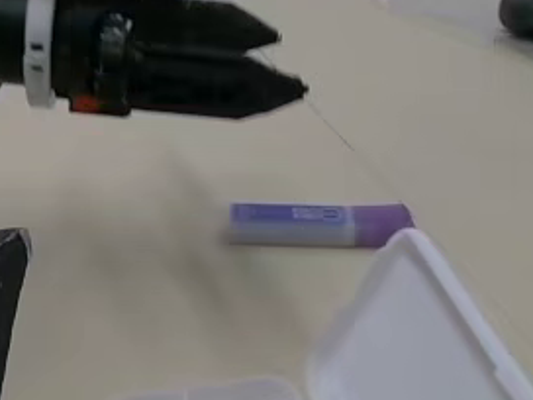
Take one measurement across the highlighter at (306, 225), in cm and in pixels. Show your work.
Actual span ≈ 10.1 cm
Edge pixels: (228, 225), (406, 227)
Span in pixels = √((406 - 228)² + (227 - 225)²) = 178 px
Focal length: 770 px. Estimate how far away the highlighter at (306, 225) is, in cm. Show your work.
Distance = focal length × actual span / span in pixels = 770 × 10.1 / 178 = 43.7 cm
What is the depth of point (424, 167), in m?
0.521
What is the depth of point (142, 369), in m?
0.356
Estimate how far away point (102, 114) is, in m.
0.351
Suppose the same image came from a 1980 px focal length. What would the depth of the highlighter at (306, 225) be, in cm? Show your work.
Distance = focal length × actual span / span in pixels = 1980 × 10.1 / 178 = 112.3 cm
